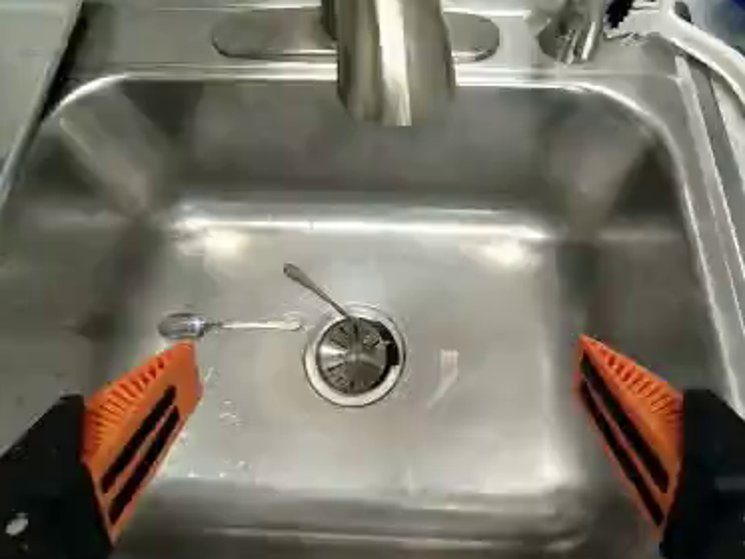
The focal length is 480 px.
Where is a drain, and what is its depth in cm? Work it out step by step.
Location: (352, 362)
Endpoints: (320, 393), (392, 321)
Size in the image = √((392 − 320)² + (393 − 321)²) = 102 px
True size ≈ 10.4 cm
Depth = focal length × true size ÷ size in the image = 480 × 10.4 ÷ 102 = 48.9 cm
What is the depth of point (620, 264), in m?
0.431
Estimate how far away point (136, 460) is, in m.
0.140
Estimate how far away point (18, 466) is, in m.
0.108
